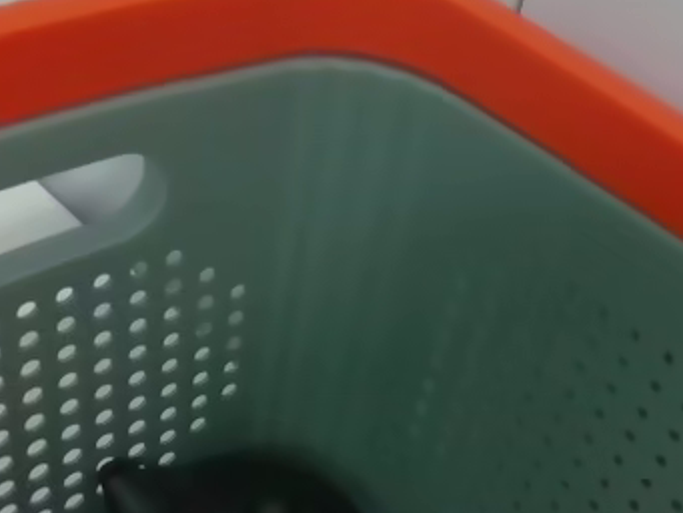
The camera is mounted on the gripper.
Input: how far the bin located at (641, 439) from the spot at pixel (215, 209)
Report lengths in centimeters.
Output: 12.9 cm
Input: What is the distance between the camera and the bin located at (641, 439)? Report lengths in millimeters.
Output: 313 mm
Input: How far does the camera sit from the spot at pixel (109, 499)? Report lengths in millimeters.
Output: 359 mm
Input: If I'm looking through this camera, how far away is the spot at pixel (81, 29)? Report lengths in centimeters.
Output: 27.1 cm
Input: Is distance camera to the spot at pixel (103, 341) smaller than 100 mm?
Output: no
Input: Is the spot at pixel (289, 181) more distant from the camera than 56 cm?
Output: no
